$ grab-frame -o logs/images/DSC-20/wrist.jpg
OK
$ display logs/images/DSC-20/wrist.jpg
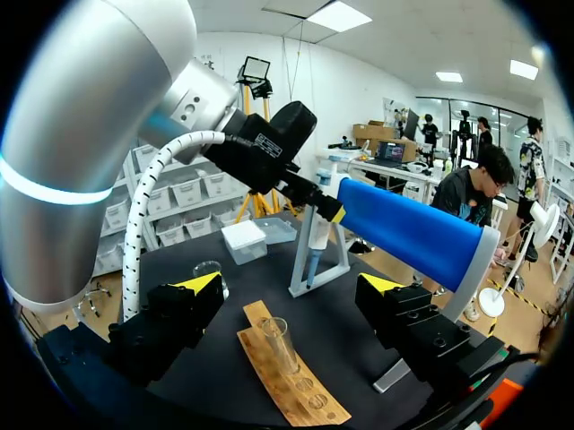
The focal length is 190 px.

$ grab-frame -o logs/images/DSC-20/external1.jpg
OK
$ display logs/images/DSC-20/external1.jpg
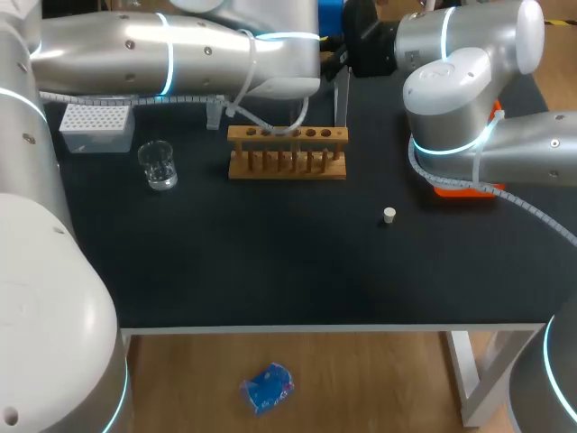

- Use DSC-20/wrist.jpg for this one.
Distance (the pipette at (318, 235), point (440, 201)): 95 cm.
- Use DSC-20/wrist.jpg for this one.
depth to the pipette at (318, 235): 28 cm.
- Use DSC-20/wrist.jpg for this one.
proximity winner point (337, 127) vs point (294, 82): Point (294, 82).
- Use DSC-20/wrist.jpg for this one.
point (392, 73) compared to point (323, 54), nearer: Point (323, 54).
